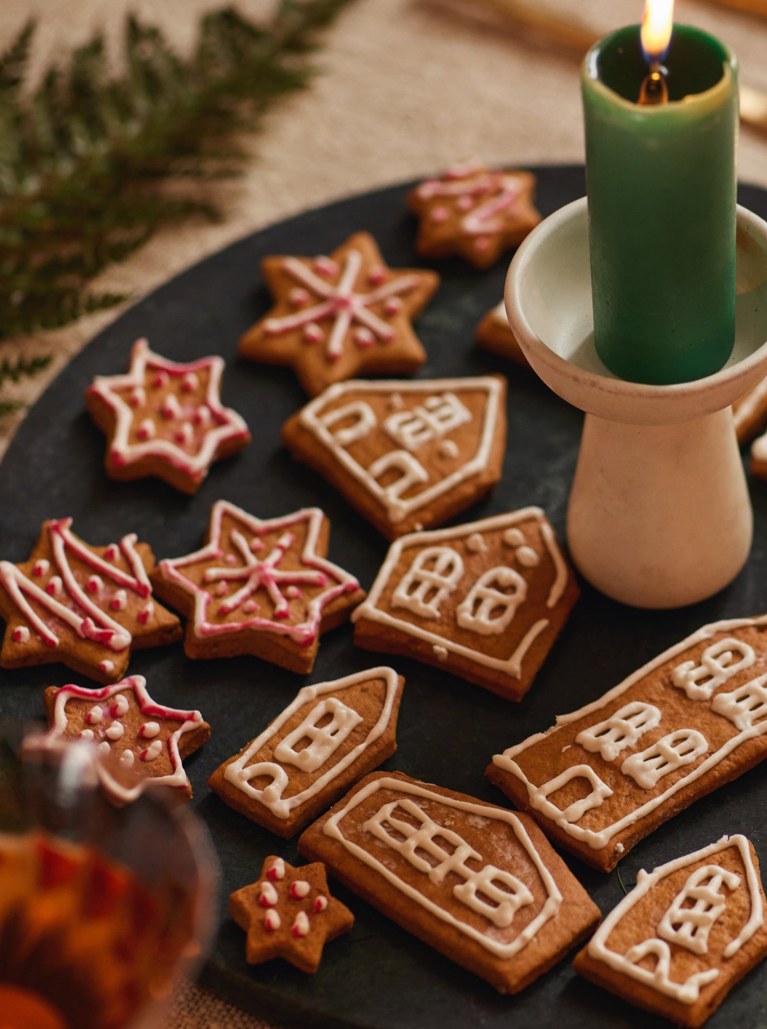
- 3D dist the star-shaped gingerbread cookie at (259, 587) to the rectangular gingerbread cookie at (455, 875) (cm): 12.4
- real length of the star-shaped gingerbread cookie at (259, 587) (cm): 6.6
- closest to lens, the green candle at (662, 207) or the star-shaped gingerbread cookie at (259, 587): green candle
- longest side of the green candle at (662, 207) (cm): 9.6
